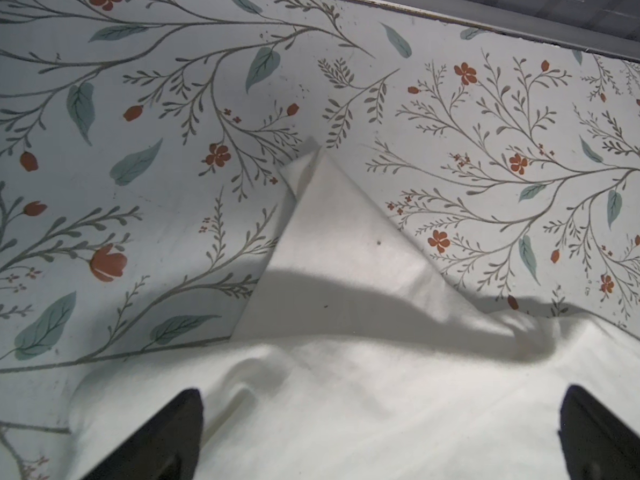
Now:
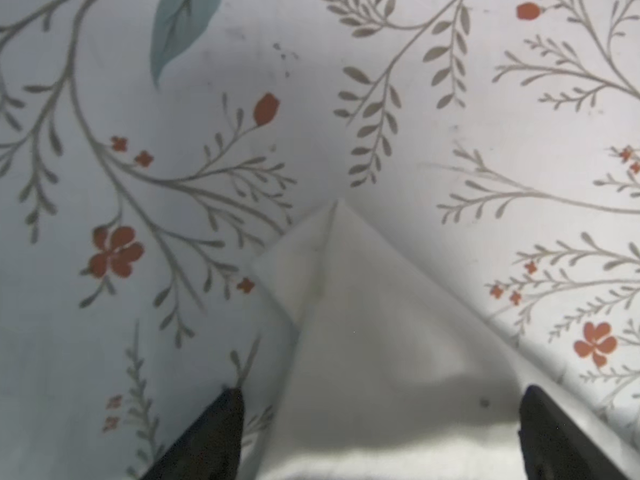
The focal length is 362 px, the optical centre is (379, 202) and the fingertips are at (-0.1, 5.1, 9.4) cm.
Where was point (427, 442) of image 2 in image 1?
[351, 259]
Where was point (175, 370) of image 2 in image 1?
[236, 211]
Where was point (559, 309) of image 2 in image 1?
[421, 221]
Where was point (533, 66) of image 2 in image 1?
[414, 113]
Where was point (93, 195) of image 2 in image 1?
[212, 130]
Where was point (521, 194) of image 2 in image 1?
[405, 165]
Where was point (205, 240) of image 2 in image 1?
[258, 158]
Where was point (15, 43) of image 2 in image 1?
[191, 66]
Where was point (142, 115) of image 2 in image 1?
[239, 102]
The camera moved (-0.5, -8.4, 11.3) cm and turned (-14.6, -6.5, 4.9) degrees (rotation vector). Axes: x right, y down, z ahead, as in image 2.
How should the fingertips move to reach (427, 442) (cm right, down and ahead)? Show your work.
Same point in image 1: (351, 259)
Lens distortion: small
Corrected for the turn = (351, 259) rotated by (14.6, 6.5, -4.9) degrees = (393, 167)
Disparity in y = 167 - 442 = -275 px
Pixels from centre = 167 - 202 = -35 px
Depth = (focal length × move down - pixels from centre × move ahead) / disparity = (362 × (-8.4) - (-35) × 11.3) / (-275) = (-3040.8 - (-395.5)) / (-275) = -2645.3 / (-275) = 9.6 cm
Right of the camera ≈ 1.3 cm
Down from the camera ≈ 6.0 cm
Offset = (right, down, depth) - fingertips = (1.3, 6.0, 9.6) - (-0.1, 5.1, 9.4) = (1.4, 0.9, 0.2) cm
If I closed now, would that point be between the fingertips? yes
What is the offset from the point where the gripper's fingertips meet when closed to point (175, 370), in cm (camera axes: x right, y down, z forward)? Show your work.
Same point in image 1: (236, 211)
Lens distortion: small
Corrected for the turn = (236, 211) rotated by (14.6, 6.5, -4.9) degrees = (277, 129)
Disparity in y = 129 - 370 = -241 px
Pixels from centre = 129 - 202 = -73 px
Depth = (focal length × move down - pixels from centre × move ahead) / disparity = (362 × (-8.4) - (-73) × 11.3) / (-241) = (-3040.8 - (-824.9)) / (-241) = -2215.9 / (-241) = 9.2 cm
Right of the camera ≈ -5.2 cm
Down from the camera ≈ 4.0 cm
Offset = (right, down, depth) - fingertips = (-5.2, 4.0, 9.2) - (-0.1, 5.1, 9.4) = (-5.1, -1.1, -0.2) cm
If I closed now, would that point be between the fingertips? no
